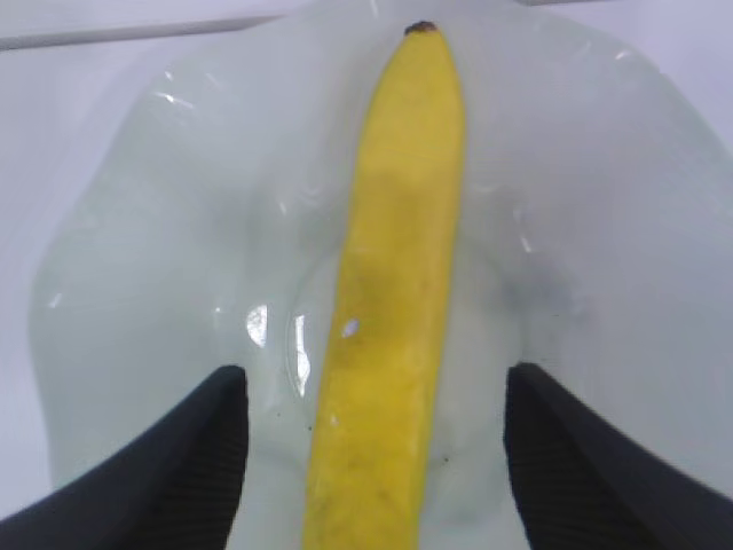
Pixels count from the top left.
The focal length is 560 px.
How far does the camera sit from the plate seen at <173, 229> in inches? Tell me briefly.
7.5 inches, roughly.
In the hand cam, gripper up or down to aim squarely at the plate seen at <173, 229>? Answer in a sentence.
Move up in the image.
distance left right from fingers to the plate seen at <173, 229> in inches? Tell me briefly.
2.7 inches left, roughly.
